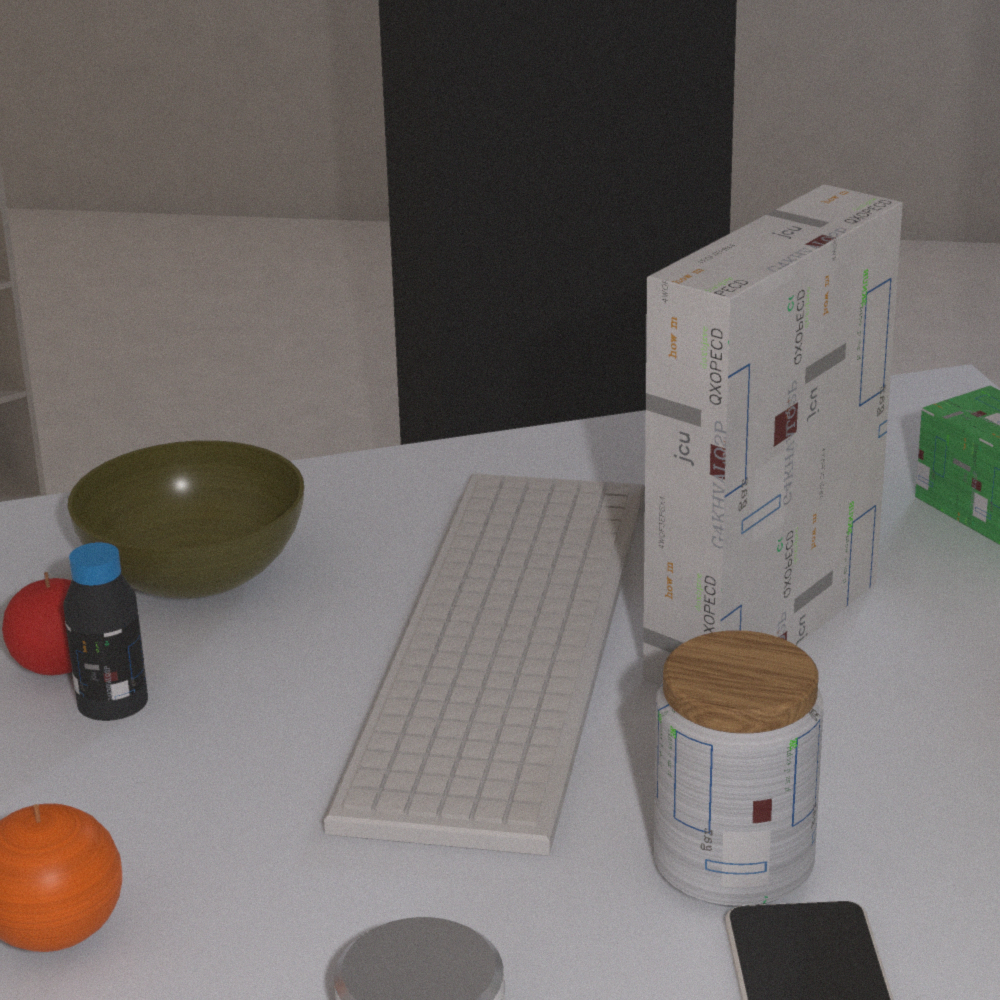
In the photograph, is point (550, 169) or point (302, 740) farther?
point (550, 169)

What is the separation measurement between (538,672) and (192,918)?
28.8cm

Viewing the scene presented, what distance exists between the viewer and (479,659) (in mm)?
1353

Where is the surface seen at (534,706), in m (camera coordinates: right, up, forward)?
(0.021, -0.126, 1.304)

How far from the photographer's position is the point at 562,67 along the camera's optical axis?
7.496ft

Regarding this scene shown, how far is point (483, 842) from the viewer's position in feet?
3.942

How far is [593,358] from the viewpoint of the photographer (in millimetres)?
2454

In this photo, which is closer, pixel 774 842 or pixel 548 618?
pixel 774 842

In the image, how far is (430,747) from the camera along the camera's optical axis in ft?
4.176

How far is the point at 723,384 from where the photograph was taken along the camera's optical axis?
4.018ft

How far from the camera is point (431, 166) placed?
7.559ft

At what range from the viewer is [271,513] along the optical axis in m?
1.514

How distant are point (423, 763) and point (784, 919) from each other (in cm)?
24.2

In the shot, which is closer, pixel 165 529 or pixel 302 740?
pixel 302 740

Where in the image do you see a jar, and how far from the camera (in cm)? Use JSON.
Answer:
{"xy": [737, 768], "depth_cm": 110.7}

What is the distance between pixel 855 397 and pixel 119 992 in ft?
1.922

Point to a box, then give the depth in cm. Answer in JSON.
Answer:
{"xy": [768, 422], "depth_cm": 127.4}

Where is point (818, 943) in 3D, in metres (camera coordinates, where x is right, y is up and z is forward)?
(0.167, -0.232, 1.116)

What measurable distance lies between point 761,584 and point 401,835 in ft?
0.928
